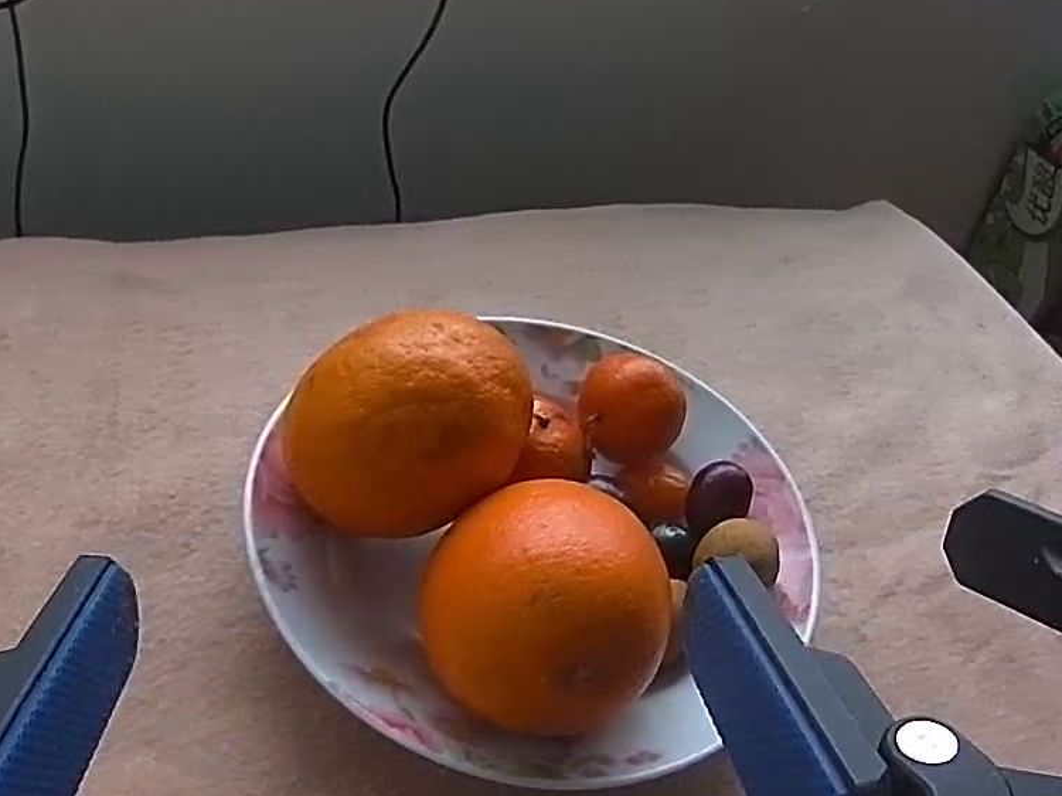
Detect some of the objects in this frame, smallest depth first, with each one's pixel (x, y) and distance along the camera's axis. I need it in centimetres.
- large orange fruit: [545, 608]; 18.2 cm
- large orange fruit: [411, 417]; 21.4 cm
- brown round fruit: [751, 540]; 23.2 cm
- white floral plate: [343, 605]; 23.4 cm
- dark purple fruit: [720, 492]; 25.5 cm
- brown round fruit: [555, 446]; 26.6 cm
- brown round fruit: [656, 489]; 27.0 cm
- brown round fruit: [632, 407]; 27.2 cm

